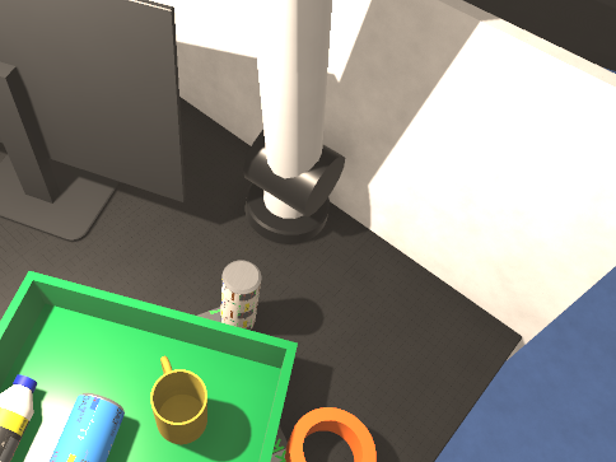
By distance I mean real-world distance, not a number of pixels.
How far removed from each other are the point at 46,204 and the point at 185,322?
36.1 centimetres

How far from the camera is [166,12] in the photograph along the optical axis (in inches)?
23.09

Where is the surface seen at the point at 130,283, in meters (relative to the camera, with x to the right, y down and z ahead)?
(-0.283, 0.083, 0.861)

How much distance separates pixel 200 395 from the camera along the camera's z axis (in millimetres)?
734

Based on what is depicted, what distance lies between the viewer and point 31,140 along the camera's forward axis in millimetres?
796

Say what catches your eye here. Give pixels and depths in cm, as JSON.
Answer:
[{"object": "can", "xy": [83, 448], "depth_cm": 64.6}, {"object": "monitor", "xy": [28, 70], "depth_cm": 71.3}, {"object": "bottle", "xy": [1, 429], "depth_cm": 65.3}]

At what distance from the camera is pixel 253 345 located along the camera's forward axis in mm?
771

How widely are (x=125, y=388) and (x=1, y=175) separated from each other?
46.5cm

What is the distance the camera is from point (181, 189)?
82.1 centimetres

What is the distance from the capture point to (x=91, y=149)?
809mm

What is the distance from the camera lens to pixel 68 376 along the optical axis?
2.481 ft

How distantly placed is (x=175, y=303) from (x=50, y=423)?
24.7cm

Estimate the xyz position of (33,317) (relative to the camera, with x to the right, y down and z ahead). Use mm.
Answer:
(-408, 129, 785)

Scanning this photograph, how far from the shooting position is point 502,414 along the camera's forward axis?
1.660 m
